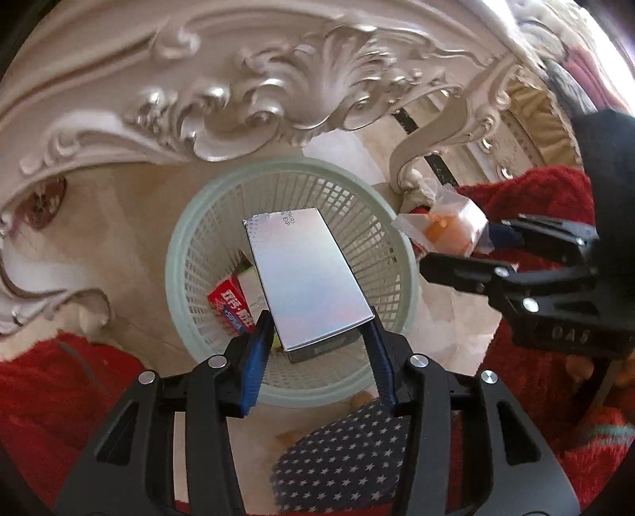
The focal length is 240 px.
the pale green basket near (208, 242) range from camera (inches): 9.6
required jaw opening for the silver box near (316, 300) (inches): 1.4
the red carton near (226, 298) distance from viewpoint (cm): 26.3
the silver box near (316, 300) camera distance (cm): 9.1
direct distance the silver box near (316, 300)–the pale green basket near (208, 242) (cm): 19.4
